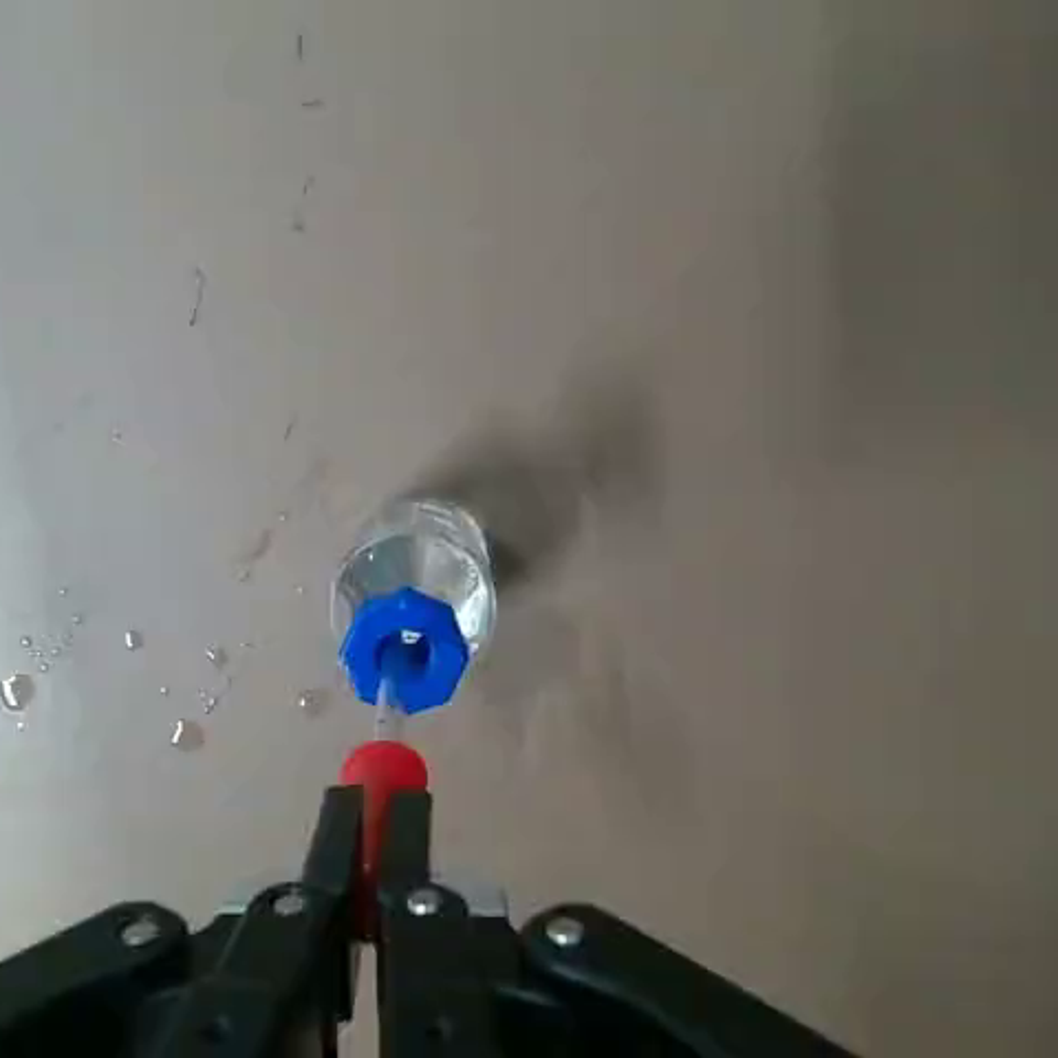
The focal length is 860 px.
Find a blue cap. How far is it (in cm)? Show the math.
Pixel: (422, 662)
Edge pixels: (350, 628), (461, 676)
Size in the image = √((461 − 350)² + (676 − 628)²) = 121 px
Physical size ≈ 3.4 cm
Depth = focal length × physical size / size in the image = 860 × 3.4 / 121 = 24.2 cm
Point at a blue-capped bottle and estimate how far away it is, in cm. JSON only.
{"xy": [413, 589], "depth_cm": 24.5}
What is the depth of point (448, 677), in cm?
23.9
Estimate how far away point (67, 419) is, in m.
0.330
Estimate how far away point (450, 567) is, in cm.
27.6
